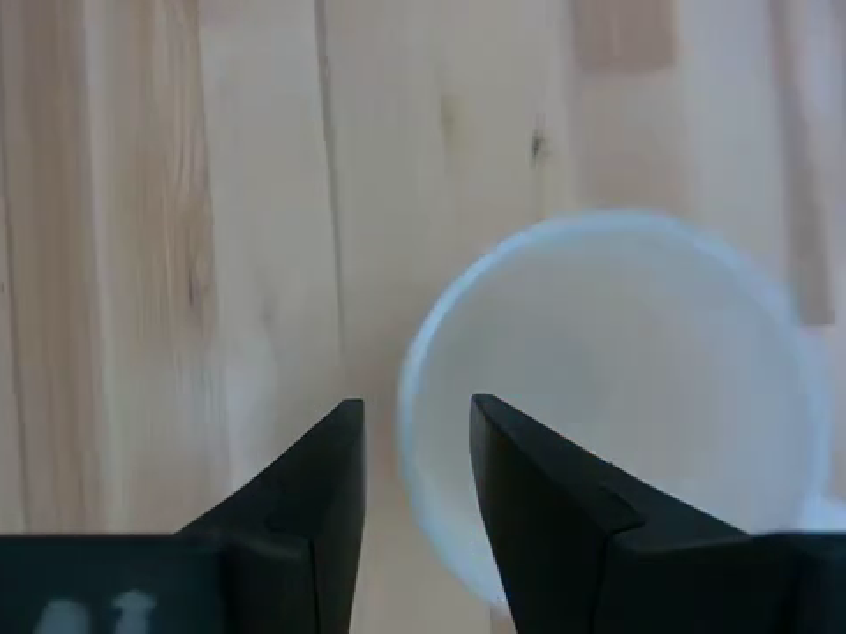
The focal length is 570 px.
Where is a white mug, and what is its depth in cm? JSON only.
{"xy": [612, 323], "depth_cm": 20.6}
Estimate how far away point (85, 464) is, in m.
0.201
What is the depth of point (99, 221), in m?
0.208
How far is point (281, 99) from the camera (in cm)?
21.1
